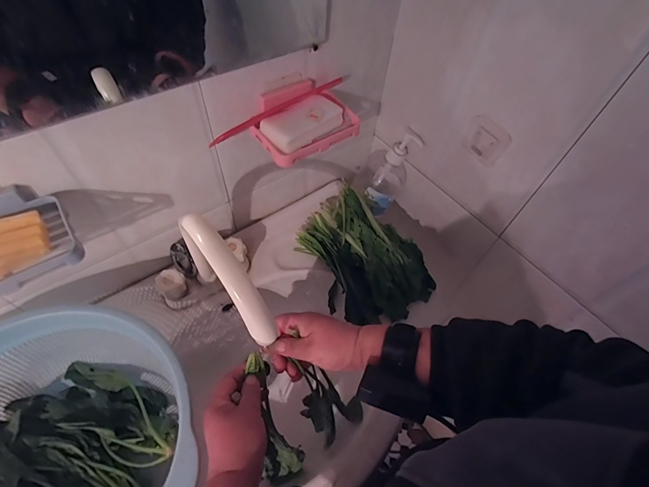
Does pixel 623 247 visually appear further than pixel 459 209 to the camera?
No

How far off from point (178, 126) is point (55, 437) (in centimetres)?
40.1

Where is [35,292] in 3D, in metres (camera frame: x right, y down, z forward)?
(-0.373, 0.064, 0.452)

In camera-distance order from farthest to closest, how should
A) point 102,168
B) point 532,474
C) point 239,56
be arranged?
point 239,56 → point 102,168 → point 532,474

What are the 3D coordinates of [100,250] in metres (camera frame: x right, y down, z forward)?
(-0.296, 0.010, 0.463)

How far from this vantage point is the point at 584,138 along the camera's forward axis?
0.377m

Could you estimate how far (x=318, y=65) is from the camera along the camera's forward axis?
472 mm

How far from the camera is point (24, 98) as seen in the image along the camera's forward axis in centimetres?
59.2

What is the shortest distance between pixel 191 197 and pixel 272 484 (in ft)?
1.344

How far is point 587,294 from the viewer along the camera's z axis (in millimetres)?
467

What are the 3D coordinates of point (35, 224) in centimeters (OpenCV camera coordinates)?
(-27.8, -1.8, 33.8)

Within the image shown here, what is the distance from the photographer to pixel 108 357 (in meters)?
0.487

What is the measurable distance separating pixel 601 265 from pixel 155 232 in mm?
590

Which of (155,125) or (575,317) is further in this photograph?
(575,317)

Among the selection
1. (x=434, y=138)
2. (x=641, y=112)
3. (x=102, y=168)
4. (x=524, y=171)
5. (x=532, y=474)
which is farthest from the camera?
(x=434, y=138)

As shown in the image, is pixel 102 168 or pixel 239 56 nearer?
pixel 102 168

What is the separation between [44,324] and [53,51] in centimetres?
47.9

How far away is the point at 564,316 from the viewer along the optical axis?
1.684 feet

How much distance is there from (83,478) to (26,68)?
62.8 centimetres

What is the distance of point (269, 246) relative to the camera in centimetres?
61.4

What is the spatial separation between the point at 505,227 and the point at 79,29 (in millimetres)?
776

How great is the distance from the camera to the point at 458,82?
468 mm

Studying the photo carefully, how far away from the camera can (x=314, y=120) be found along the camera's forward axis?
1.445 ft
